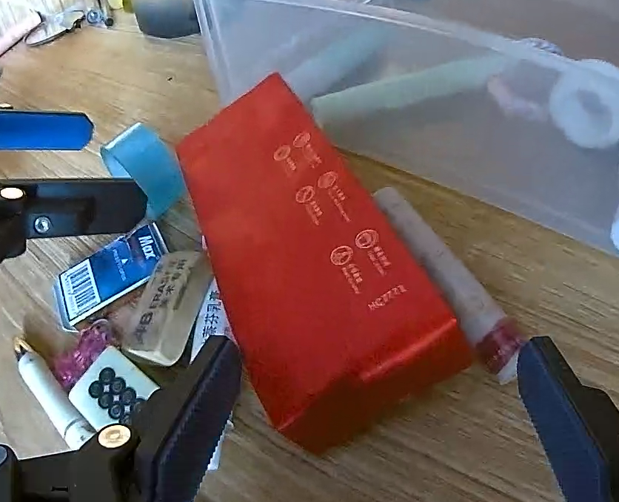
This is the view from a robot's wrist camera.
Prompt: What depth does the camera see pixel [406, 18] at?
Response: From the viewpoint of this photo, pixel [406, 18] is 13.0 centimeters away.

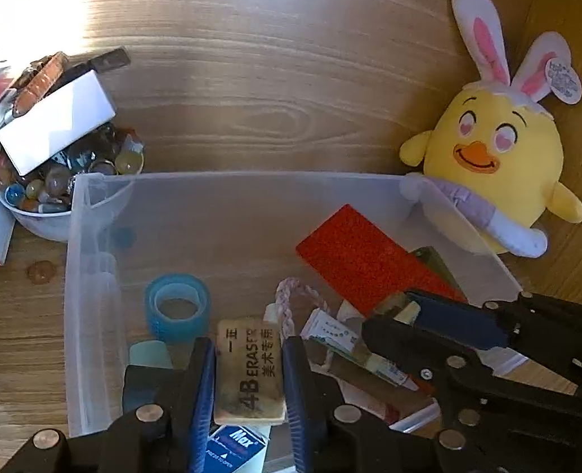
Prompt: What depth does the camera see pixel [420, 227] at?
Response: From the viewpoint of this photo, pixel [420, 227] is 27.6 centimeters away.

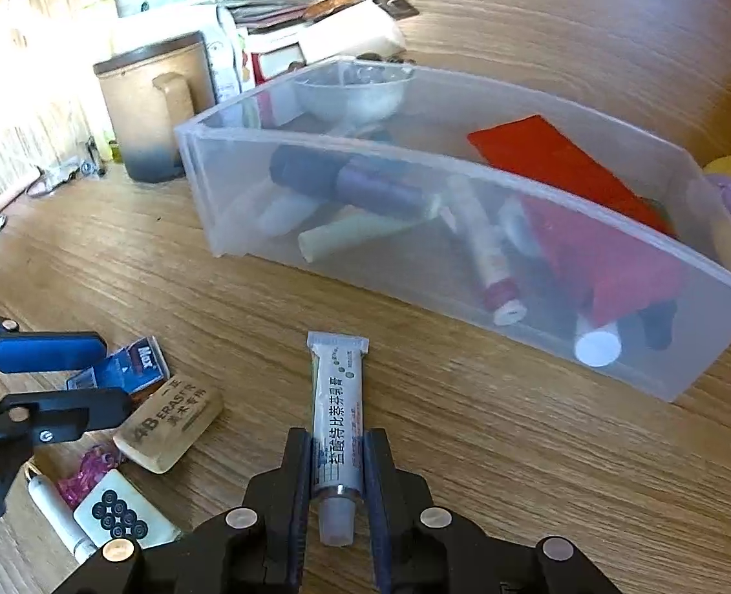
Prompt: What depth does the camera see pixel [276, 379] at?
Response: From the viewpoint of this photo, pixel [276, 379] is 15.3 centimeters away.

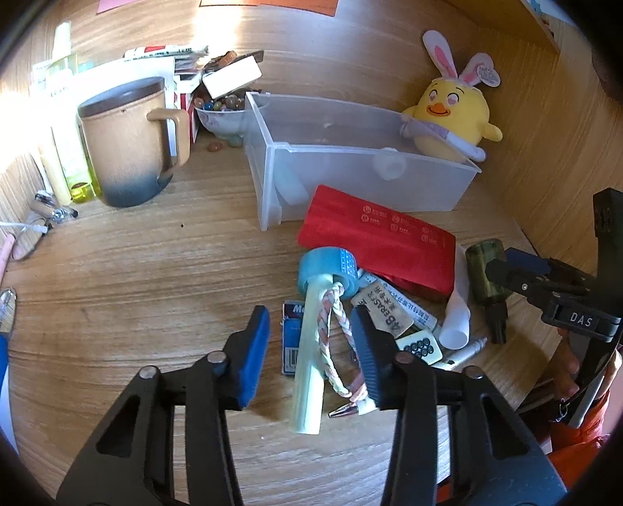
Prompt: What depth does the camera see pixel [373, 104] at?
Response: From the viewpoint of this photo, pixel [373, 104] is 39.1 centimeters away.

